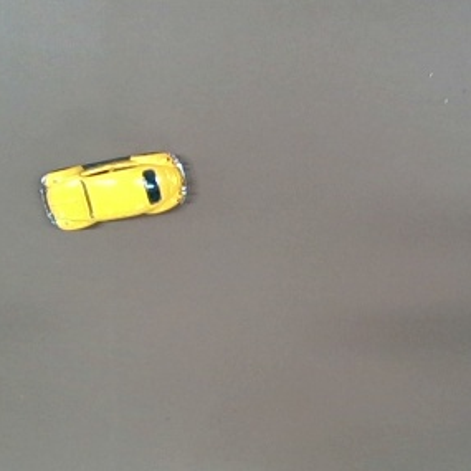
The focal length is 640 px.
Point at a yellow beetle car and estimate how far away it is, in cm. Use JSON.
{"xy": [83, 195], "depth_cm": 48.0}
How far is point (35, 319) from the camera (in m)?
0.54
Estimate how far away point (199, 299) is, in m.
0.54
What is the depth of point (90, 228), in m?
0.52
